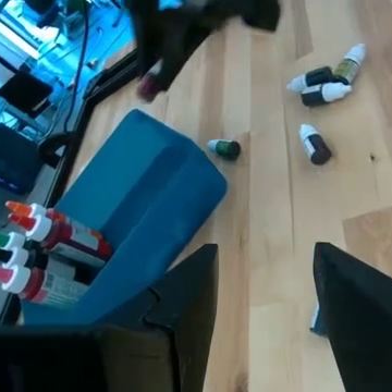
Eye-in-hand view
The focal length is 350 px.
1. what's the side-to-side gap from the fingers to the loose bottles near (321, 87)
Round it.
7 cm to the right
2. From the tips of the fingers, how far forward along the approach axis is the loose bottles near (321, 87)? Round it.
about 26 cm
